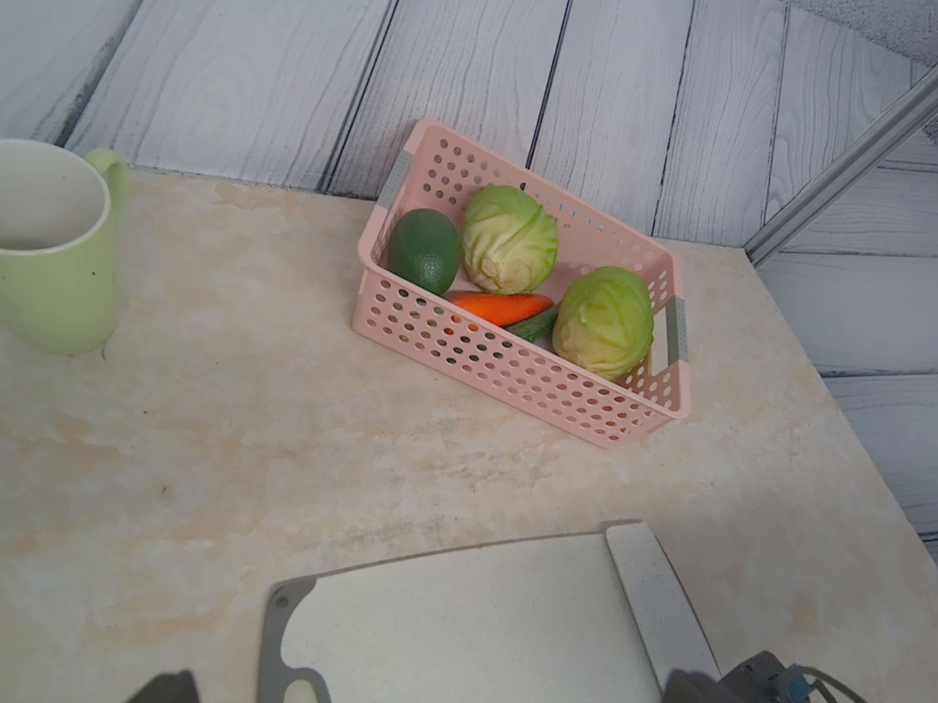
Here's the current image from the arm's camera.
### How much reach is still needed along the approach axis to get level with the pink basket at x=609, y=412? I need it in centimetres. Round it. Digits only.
30

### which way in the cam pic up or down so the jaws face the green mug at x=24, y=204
up

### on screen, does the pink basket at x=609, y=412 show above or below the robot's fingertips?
above

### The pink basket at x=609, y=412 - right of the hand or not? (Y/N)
Y

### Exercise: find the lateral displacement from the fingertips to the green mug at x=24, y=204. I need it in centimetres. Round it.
23 to the left

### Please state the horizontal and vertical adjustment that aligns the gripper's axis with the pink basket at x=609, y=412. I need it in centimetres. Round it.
16 to the right, then 11 down

